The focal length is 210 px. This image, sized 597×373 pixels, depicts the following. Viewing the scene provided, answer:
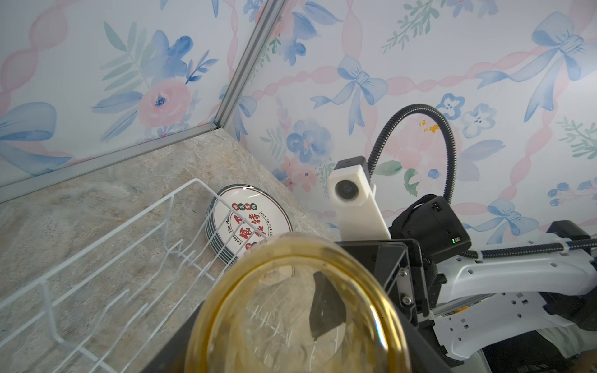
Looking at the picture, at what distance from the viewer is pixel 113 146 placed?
0.42 metres

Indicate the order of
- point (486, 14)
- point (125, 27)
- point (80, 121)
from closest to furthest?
point (125, 27) → point (80, 121) → point (486, 14)

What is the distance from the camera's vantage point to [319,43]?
21.99 inches

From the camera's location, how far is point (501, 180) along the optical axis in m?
0.56

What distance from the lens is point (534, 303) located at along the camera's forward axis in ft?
1.08

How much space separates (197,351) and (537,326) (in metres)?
0.50

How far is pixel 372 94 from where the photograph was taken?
1.863ft

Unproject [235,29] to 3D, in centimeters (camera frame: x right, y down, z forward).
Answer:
(-14.0, -36.6, 50.5)

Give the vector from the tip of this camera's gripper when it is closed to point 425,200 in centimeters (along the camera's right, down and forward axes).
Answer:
(16.6, -4.1, 16.8)

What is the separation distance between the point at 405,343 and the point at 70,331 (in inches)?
14.17

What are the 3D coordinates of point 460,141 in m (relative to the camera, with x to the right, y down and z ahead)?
(0.438, -0.122, 0.548)

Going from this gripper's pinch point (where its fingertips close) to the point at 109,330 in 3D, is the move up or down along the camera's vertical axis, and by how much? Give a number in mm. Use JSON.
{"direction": "down", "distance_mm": 112}

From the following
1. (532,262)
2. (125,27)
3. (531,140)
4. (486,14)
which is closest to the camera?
(532,262)

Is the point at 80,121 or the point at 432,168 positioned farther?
the point at 432,168

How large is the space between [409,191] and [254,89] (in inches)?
22.28

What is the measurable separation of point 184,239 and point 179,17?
1.210 ft

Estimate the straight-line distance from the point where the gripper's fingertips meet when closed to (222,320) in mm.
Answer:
41

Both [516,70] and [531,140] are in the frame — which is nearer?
[516,70]

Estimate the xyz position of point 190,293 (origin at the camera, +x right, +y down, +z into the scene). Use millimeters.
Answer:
(-169, 156, 340)

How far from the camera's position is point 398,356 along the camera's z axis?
0.202ft

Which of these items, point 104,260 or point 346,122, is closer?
point 104,260

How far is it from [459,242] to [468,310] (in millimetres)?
287

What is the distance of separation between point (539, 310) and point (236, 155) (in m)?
0.70

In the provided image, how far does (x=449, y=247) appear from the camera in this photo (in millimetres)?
225

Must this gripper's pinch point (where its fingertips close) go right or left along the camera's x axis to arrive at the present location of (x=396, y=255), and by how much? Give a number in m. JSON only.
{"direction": "right", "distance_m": 0.088}

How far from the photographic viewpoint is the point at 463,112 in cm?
52.0

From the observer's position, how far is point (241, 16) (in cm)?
49.0
